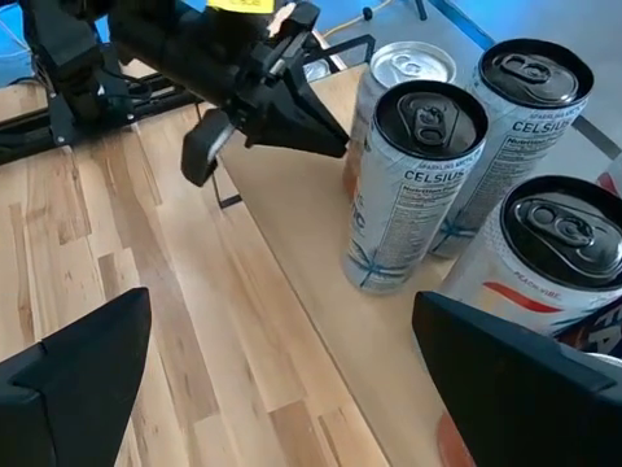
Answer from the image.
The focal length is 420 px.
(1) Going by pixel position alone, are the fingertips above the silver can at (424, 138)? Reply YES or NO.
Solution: NO
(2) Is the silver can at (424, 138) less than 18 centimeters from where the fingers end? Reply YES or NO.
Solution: YES
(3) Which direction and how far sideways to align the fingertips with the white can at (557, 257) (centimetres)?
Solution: right 11.0
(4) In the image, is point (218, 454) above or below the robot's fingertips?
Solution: below
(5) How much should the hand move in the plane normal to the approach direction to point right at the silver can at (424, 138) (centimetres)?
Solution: right 7.2; up 2.8
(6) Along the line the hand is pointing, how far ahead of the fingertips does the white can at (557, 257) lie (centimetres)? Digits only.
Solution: 5.6
